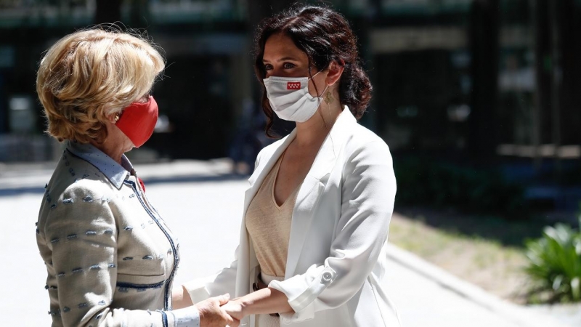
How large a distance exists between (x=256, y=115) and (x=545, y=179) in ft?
24.9

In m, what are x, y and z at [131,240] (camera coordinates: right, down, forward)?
(-0.47, 0.23, 4.70)

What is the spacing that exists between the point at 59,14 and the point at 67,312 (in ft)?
153

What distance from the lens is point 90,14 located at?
51031 millimetres

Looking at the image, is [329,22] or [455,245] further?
[455,245]

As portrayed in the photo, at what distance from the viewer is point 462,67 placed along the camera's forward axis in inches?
1772

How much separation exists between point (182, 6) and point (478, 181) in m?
26.2

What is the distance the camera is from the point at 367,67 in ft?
112

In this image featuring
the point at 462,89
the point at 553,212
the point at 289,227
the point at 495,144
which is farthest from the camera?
the point at 462,89

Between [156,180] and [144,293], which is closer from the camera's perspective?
[144,293]

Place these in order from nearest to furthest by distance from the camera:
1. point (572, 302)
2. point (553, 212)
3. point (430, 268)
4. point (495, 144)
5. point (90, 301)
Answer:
point (90, 301)
point (572, 302)
point (430, 268)
point (553, 212)
point (495, 144)

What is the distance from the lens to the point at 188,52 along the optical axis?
171 ft

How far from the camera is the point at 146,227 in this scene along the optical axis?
486 centimetres

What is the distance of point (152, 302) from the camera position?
4.89m

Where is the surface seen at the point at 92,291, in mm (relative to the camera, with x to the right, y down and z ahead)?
(-551, 355, 4457)

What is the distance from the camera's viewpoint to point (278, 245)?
5.56 metres

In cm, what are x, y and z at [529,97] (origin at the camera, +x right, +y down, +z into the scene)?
(639, -177, 4275)

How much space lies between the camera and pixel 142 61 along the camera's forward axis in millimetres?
4926

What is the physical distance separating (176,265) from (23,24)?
152ft

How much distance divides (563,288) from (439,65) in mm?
30534

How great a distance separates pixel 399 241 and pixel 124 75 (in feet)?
54.1

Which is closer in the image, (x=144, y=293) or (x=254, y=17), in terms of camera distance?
(x=144, y=293)

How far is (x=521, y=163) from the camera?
41.3 meters
